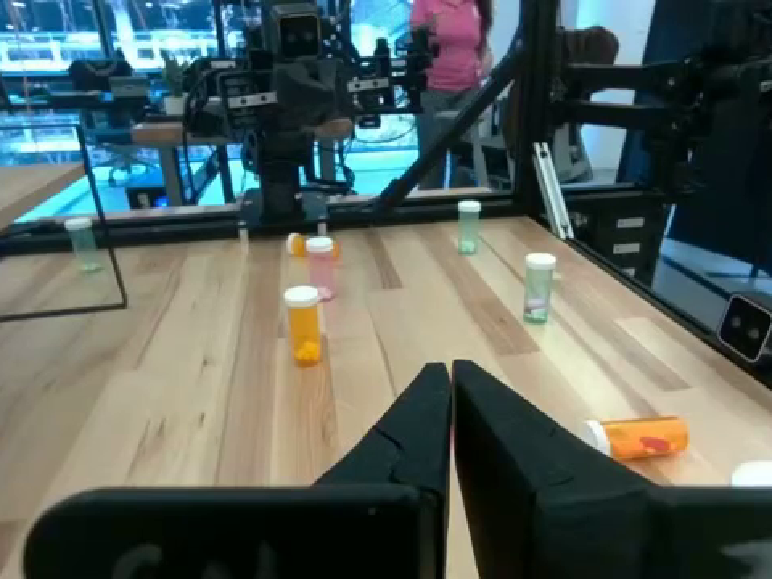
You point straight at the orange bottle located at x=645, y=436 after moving 5.5 in right and 5.3 in down.
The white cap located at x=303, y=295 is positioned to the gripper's left.
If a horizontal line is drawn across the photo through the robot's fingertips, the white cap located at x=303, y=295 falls above it.
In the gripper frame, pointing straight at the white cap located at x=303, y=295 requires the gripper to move down.
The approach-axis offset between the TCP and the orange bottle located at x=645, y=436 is 6.8 in.
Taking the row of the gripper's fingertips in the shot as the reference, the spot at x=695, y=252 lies above it.
